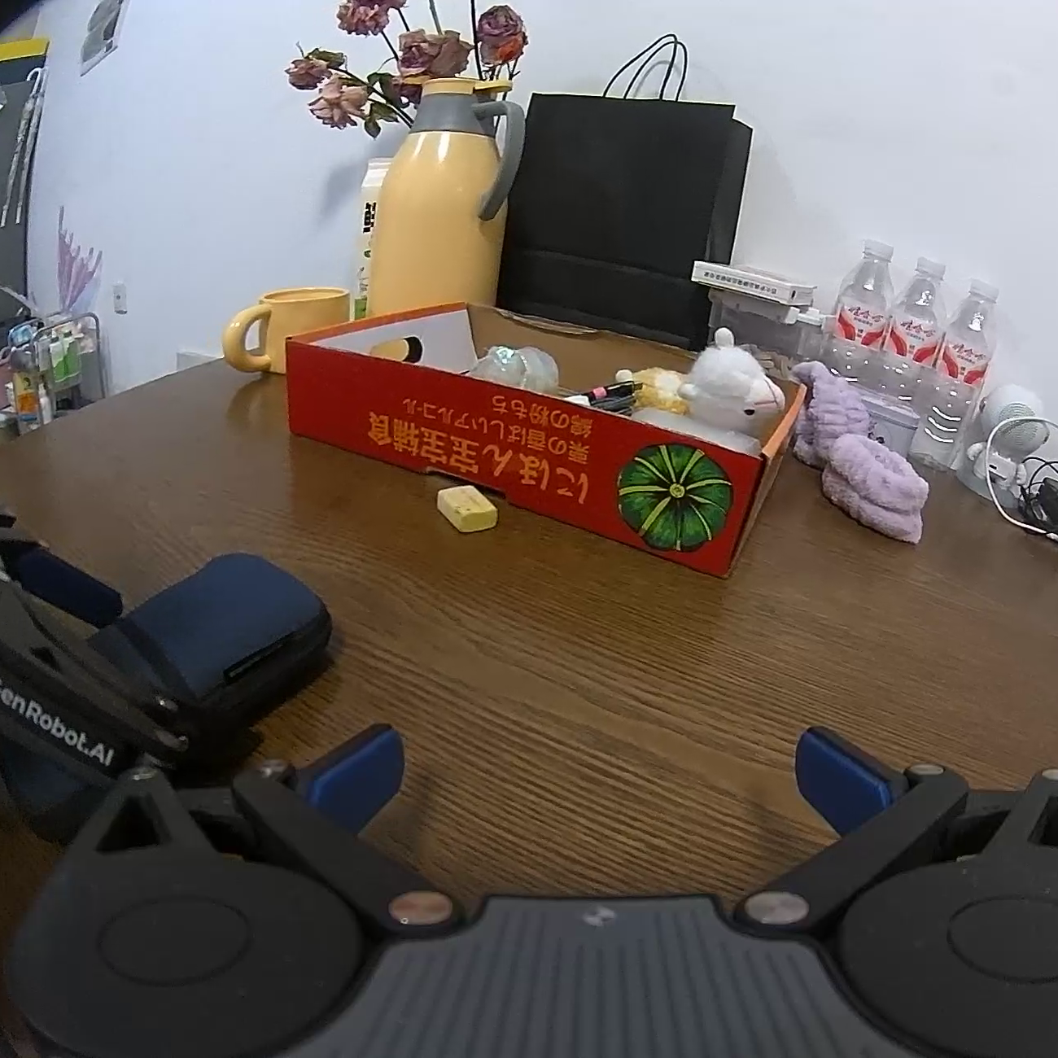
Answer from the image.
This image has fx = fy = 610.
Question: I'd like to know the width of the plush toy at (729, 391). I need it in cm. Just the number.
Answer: 6.1

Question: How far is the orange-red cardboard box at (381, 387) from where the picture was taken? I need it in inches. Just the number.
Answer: 13.3

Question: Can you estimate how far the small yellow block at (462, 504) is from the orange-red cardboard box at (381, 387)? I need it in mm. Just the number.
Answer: 102

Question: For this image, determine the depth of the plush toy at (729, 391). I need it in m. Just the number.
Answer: 0.357

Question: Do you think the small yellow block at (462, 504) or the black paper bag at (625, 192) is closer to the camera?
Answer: small yellow block

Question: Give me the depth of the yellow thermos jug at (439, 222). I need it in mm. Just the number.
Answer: 492

